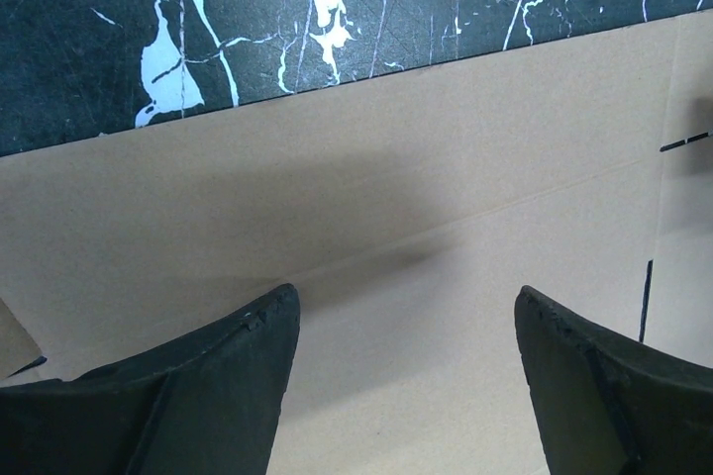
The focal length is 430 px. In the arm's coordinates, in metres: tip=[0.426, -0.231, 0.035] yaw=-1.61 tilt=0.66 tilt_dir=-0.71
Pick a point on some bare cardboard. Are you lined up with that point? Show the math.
Bare cardboard: pixel (396, 218)
Spot straight below the gripper: (386, 273)
Error right in the image: about 0.004 m
Error up in the image: about 0.022 m
Image right, in the arm's axes = (cos(yaw), sin(yaw)) = (cos(-1.61), sin(-1.61)) = (-0.039, -0.999)
Image up, in the arm's axes = (-sin(yaw), cos(yaw)) = (0.999, -0.039)
Move = error right * image right + error up * image up = 0.004 * (-0.039, -0.999) + 0.022 * (0.999, -0.039) = (0.022, -0.005) m
Target = tip + move = (0.426, -0.231) + (0.022, -0.005) = (0.448, -0.236) m
Length of the move = sqrt(0.022^2 + (-0.005)^2) = 0.023 m
Lined up (within 0.02 m)? 0.023 >= 0.02, so no
